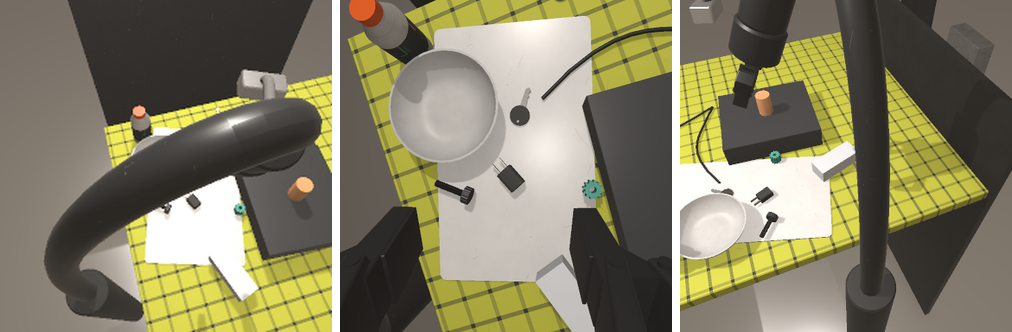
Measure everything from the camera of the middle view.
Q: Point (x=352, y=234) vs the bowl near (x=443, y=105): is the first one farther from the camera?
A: yes
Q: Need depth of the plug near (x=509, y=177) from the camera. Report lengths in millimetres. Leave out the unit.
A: 359
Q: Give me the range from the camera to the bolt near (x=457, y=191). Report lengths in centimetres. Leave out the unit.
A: 37.3
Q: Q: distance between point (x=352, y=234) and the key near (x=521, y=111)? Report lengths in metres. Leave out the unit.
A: 1.373
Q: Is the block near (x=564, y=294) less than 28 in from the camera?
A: yes
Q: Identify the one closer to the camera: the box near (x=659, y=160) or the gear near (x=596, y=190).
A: box
